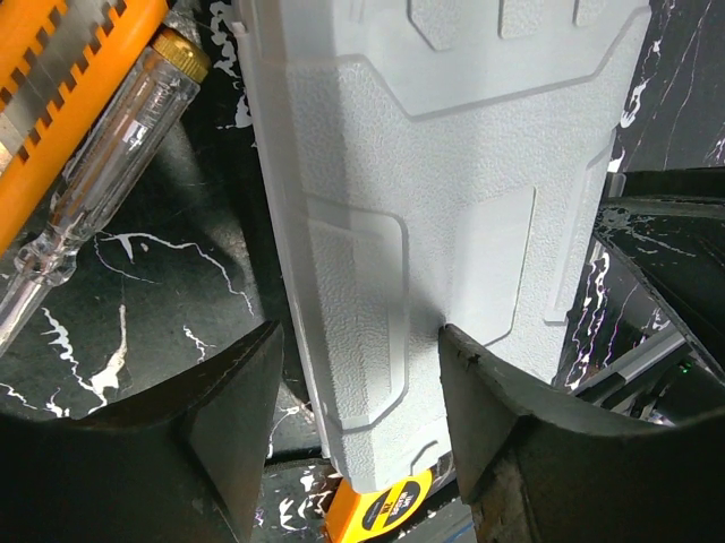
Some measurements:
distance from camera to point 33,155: 0.101 m
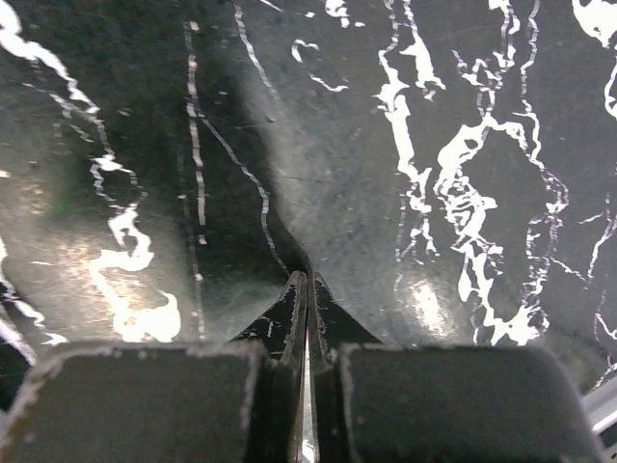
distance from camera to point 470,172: 0.162 m
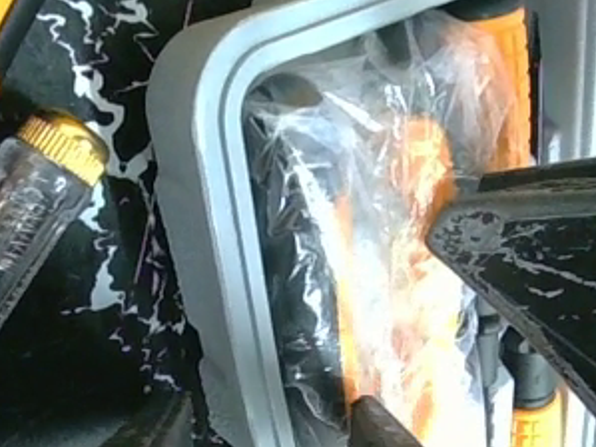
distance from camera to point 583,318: 0.141 m
